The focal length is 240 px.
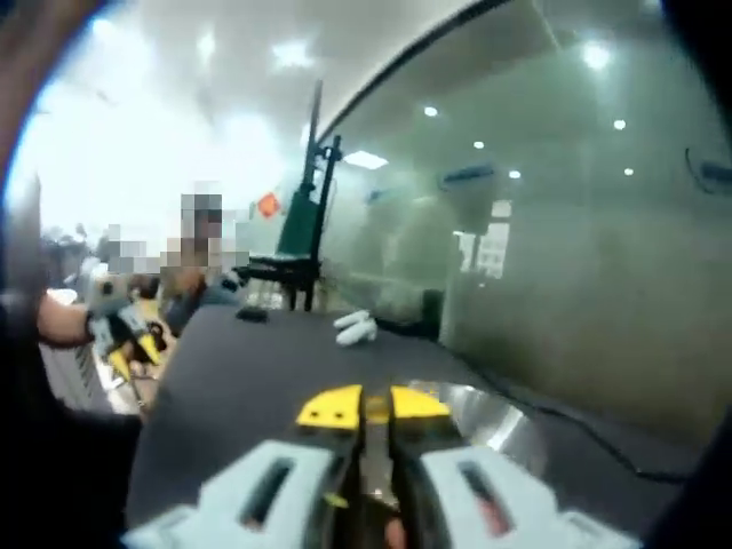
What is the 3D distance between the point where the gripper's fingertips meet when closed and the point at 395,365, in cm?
41.3

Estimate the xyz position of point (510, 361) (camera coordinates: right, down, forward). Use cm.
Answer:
(34.3, 21.9, 51.8)

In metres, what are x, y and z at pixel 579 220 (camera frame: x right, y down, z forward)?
(0.444, -0.123, 0.375)

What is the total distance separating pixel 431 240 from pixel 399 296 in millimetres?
282

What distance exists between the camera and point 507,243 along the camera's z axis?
558 mm

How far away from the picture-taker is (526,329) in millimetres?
490

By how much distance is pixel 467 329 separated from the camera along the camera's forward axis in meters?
0.666

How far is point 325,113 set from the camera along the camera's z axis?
84.08 inches

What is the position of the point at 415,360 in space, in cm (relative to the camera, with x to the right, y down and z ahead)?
(9.6, 20.5, 55.4)

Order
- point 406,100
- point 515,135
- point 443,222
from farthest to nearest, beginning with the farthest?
point 406,100
point 443,222
point 515,135

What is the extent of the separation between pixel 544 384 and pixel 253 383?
23.98 inches

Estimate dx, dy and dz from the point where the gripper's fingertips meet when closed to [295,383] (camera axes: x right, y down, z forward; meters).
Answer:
(-0.151, 0.131, 0.244)

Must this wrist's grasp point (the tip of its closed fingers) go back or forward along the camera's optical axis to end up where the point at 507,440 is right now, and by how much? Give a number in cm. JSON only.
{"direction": "forward", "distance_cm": 5.6}

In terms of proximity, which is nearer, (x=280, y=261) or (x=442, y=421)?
(x=442, y=421)

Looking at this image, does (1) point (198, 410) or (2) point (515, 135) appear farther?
(2) point (515, 135)

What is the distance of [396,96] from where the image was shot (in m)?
1.113

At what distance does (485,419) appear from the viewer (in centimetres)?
22.4

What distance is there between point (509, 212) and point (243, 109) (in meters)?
3.324

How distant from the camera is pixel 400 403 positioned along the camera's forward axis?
0.306ft

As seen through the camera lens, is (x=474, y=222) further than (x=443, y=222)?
No

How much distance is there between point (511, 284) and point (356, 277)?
91.1 centimetres

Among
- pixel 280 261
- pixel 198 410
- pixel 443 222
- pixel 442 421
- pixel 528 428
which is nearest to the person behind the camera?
pixel 442 421

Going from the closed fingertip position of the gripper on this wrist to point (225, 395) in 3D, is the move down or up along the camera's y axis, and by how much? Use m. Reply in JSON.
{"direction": "down", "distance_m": 0.126}

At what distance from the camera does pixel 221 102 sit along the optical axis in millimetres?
2049

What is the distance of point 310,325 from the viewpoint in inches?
27.33

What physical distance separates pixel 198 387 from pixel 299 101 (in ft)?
10.580

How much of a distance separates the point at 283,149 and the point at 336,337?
9.469 feet
